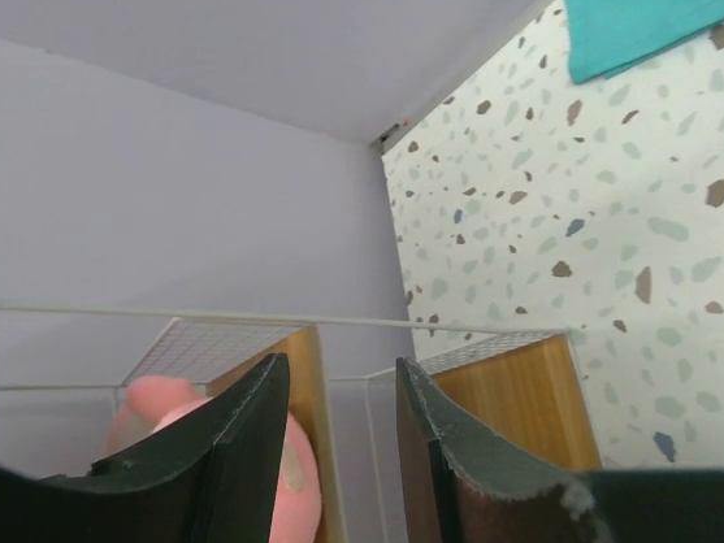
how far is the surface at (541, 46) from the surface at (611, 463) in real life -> 37.6 cm.
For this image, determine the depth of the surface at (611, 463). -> 38.6 cm.
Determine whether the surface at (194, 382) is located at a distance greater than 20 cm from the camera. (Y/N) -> Y.
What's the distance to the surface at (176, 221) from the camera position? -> 53.1 cm.
